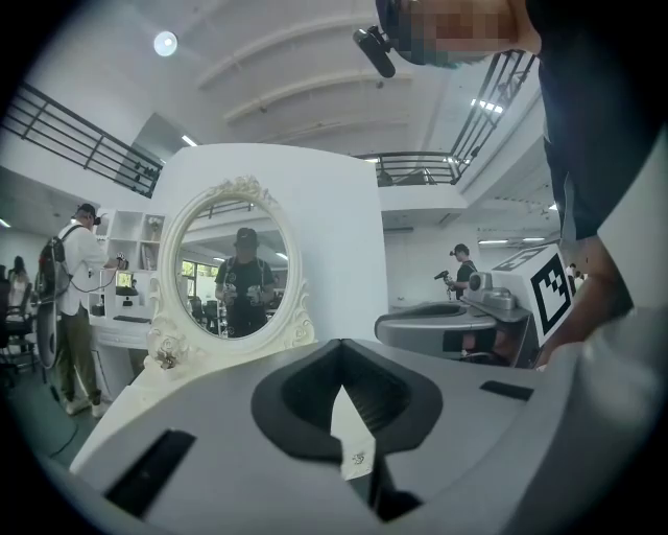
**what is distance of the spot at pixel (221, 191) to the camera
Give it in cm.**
50.3 centimetres.

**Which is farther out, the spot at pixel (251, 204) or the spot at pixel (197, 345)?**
The spot at pixel (251, 204).

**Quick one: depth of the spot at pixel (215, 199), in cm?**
49.9 centimetres.

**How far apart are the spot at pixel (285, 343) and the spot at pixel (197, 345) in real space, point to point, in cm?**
34.2 centimetres.

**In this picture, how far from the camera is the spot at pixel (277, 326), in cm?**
58.4 centimetres.

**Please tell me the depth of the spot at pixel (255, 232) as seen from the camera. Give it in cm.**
63.6 centimetres.

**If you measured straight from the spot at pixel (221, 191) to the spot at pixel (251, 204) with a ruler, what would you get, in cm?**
13.1 centimetres.

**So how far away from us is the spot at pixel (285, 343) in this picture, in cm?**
58.3 centimetres.

